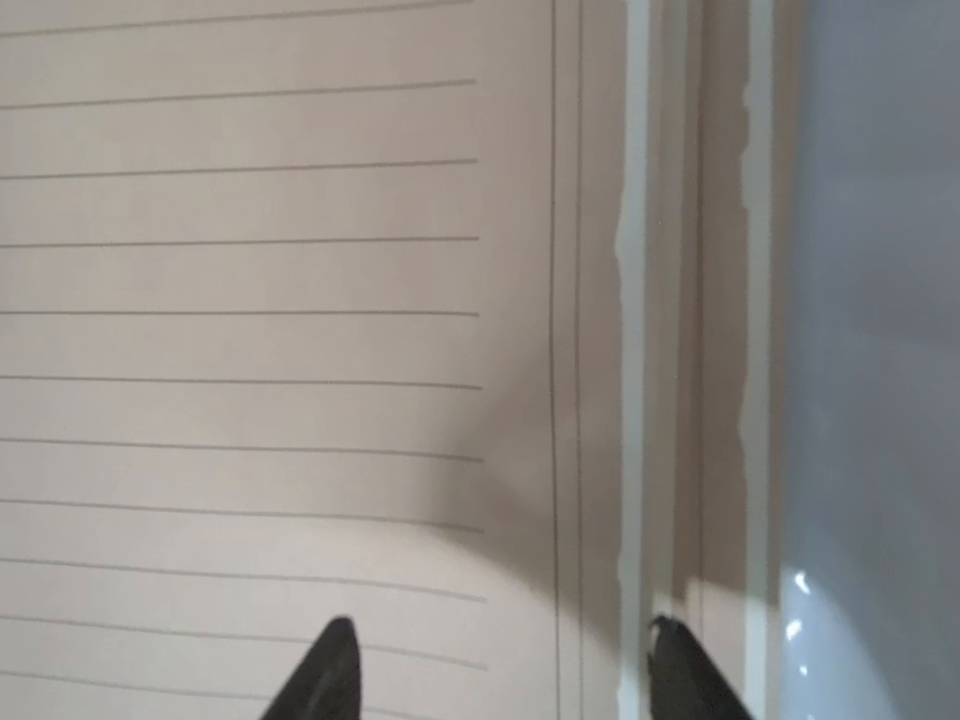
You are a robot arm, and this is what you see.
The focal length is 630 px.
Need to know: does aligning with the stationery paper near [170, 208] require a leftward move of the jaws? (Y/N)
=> Y
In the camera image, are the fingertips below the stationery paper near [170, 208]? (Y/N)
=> Y
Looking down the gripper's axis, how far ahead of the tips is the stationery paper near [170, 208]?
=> ~42 mm
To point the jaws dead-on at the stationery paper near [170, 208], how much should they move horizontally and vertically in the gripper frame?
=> left 59 mm, up 50 mm
